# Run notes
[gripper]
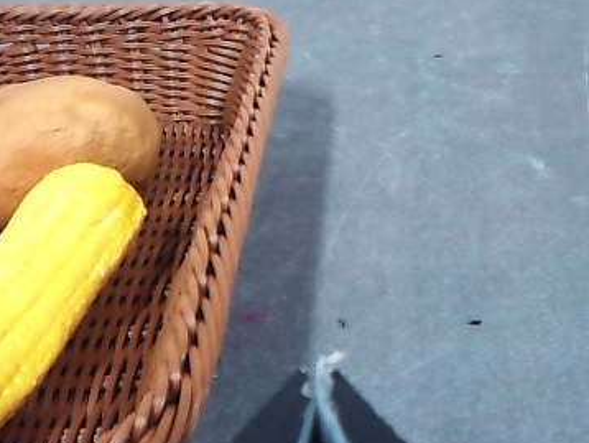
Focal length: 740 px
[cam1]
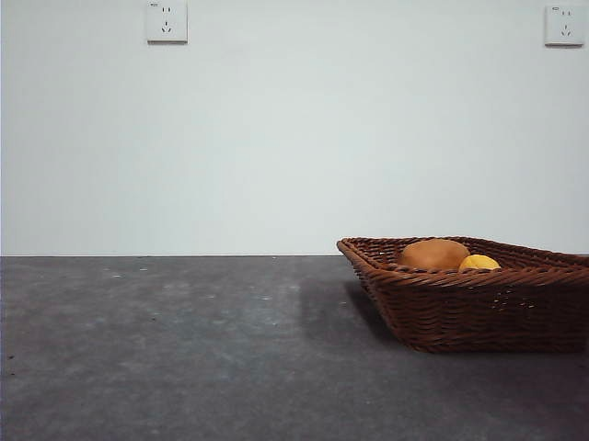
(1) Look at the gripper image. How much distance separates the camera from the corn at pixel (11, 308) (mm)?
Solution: 236
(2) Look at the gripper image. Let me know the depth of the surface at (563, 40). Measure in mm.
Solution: 484
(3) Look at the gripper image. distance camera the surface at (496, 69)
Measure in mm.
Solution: 457
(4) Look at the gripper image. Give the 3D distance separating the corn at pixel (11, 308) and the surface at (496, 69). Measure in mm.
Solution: 330
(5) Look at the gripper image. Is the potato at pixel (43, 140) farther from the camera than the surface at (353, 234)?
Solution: No.
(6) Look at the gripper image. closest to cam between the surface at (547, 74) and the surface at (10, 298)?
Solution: surface at (10, 298)
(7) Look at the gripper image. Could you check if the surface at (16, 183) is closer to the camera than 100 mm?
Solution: No.
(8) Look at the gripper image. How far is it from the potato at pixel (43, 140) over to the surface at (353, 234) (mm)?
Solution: 136
